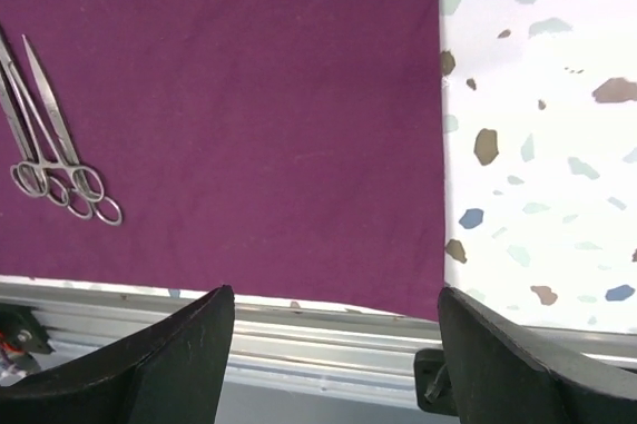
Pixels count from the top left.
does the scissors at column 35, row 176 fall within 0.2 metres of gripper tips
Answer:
No.
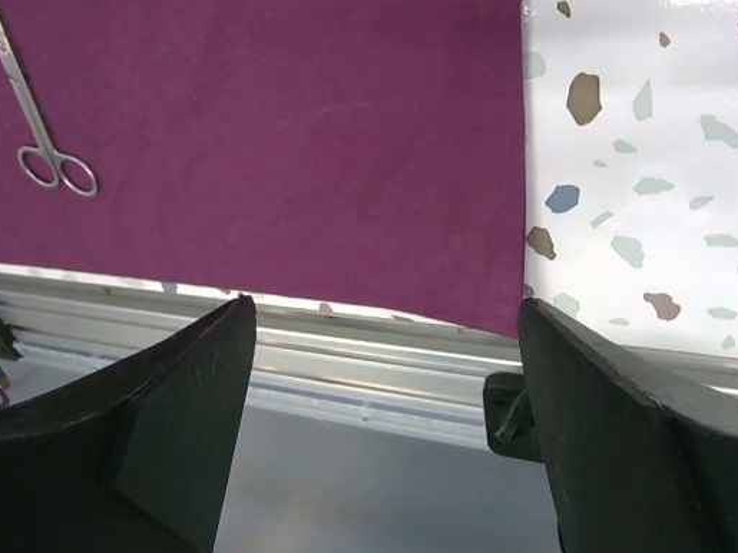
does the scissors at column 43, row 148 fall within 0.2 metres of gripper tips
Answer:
No.
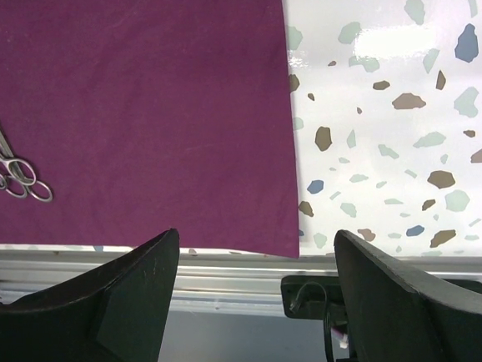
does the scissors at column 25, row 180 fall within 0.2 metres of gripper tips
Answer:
No.
